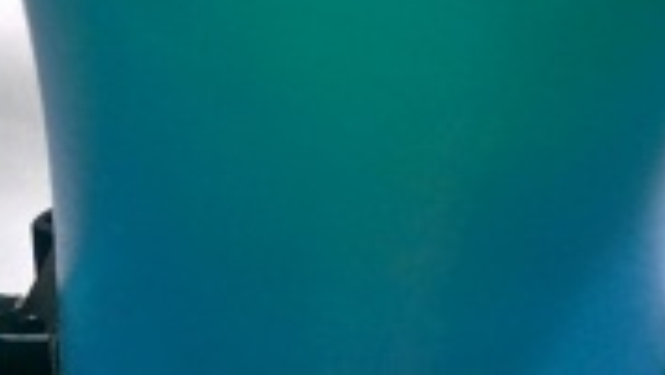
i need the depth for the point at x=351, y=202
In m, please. Approx. 0.053 m.
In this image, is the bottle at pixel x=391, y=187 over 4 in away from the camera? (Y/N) N.
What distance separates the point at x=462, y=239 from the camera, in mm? Approx. 55 mm.
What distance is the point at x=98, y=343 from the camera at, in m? Approx. 0.065 m.
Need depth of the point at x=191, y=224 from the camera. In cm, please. Approx. 5.4 cm.
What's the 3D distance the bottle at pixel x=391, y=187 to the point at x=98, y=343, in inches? Approx. 1.1 in.
